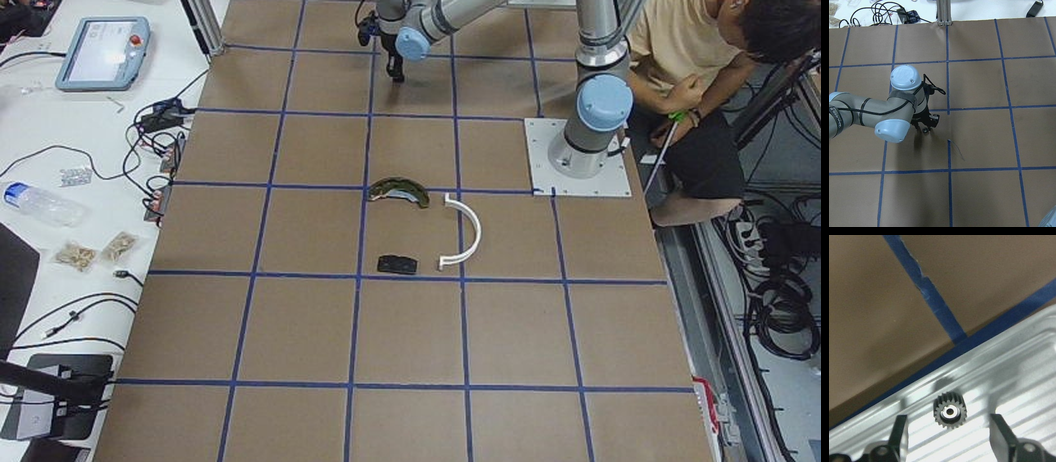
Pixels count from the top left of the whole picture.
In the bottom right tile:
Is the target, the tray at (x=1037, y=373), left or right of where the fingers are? Right.
